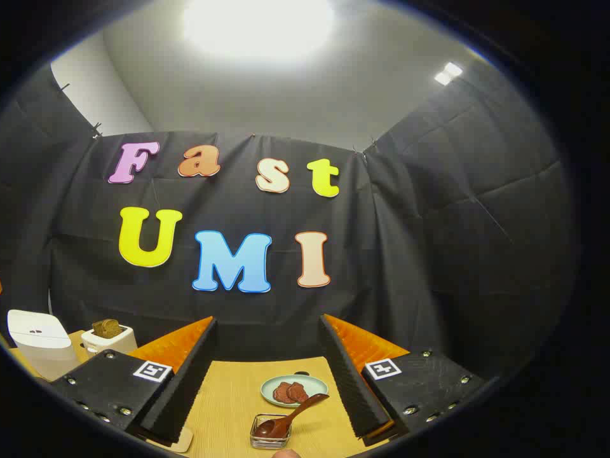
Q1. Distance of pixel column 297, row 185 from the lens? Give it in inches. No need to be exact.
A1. 45 in

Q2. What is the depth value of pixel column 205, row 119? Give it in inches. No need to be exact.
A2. 94 in

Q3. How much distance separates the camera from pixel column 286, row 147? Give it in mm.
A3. 1227 mm

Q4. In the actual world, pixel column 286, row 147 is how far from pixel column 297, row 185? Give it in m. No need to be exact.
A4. 0.33 m

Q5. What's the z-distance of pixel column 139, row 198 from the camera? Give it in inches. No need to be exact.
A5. 31 in

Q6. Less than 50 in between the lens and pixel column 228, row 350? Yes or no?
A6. Yes

